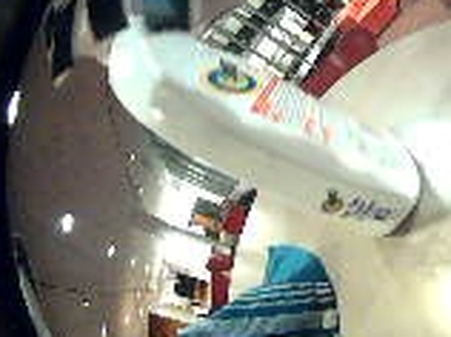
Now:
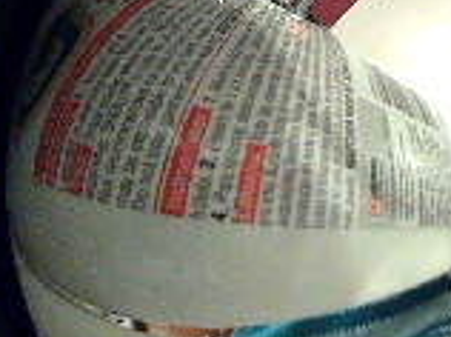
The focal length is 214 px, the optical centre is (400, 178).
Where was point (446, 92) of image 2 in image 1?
hidden
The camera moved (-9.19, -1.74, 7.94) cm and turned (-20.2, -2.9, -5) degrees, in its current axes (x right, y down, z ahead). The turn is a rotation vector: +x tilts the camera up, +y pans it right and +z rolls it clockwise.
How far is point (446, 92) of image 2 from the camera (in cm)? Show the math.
Same point in image 1: hidden, so can't triangulate
Estimated depth ≈ 15.7 cm
